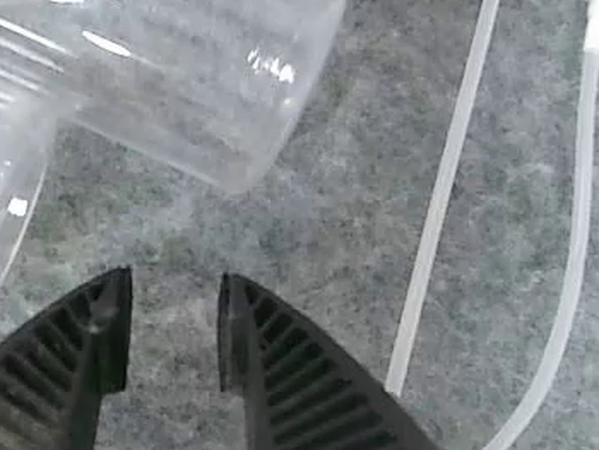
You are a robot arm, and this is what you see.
Tell me the distance from the camera to the surface at (219, 257). Report lengths in cm.

14.8 cm

quick q: the surface at (41, 142) farther from cam than the surface at (586, 262)? Write 1 for yes and 0 for no.

0

The surface at (488, 197) and the surface at (41, 142): distance in cm?

9.1 cm

Tell me the distance from the camera to the surface at (488, 197). Report lengths in cm.

16.4 cm

Give me the depth of the surface at (504, 67). Report lengths in cm.

16.7 cm

